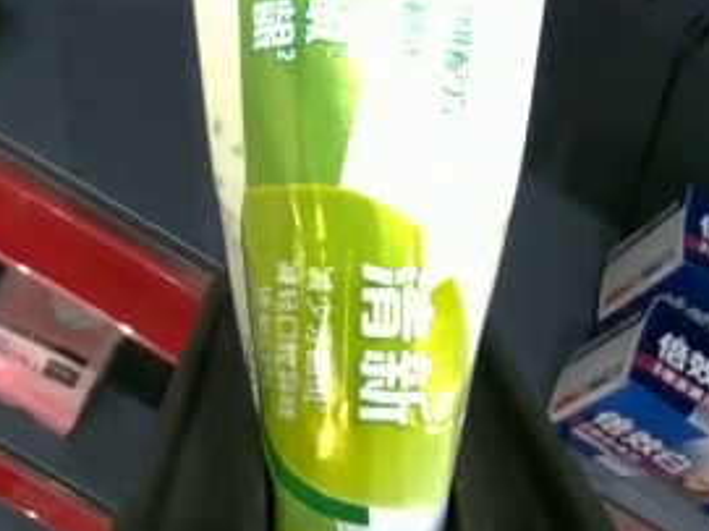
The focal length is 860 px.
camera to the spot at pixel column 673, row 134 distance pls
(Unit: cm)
The spot at pixel column 673, row 134 sits about 47.7 centimetres away.

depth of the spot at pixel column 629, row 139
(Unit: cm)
Around 46.0 centimetres.

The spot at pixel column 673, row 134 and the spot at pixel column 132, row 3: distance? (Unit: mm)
About 283 millimetres, straight-line.

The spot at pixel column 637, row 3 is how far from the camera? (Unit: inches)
Estimated at 20.5 inches.

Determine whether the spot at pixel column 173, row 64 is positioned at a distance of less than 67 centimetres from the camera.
Yes.

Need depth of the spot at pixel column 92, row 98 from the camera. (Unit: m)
That's 0.344 metres.

